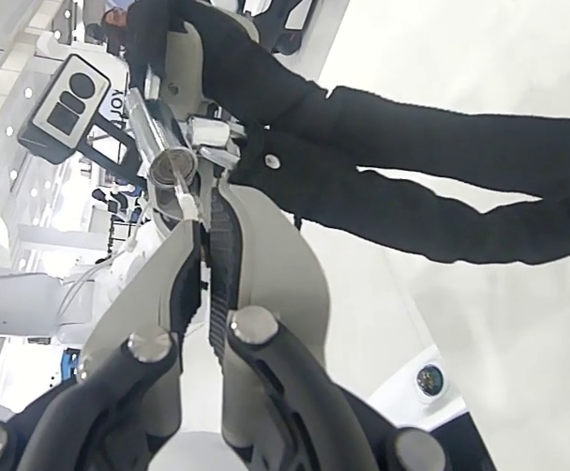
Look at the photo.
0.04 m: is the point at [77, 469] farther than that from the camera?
Yes.

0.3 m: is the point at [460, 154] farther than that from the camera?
No.

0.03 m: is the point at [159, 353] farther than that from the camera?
Yes.

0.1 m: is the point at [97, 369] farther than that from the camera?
No.

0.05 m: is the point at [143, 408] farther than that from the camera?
Yes.

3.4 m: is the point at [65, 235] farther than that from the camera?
Yes.

